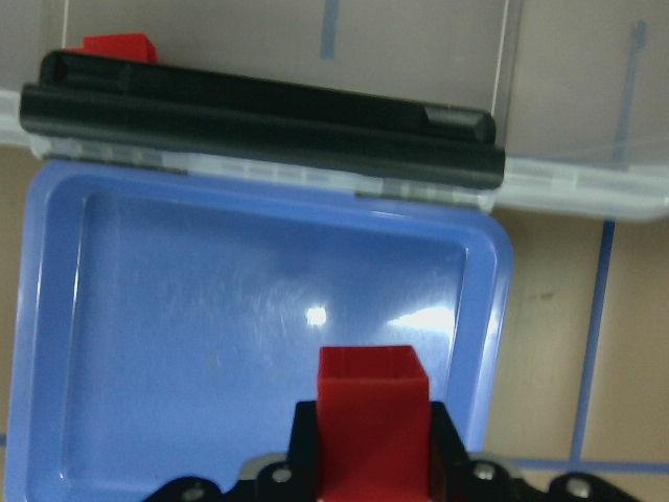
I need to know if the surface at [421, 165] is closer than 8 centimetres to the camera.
no
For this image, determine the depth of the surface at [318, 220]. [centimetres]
approximately 35.8 centimetres
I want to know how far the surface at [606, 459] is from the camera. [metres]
approximately 0.410 metres
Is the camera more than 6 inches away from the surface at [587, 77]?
yes
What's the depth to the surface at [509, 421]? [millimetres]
approximately 395 millimetres
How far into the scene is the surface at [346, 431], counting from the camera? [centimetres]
approximately 13.5 centimetres
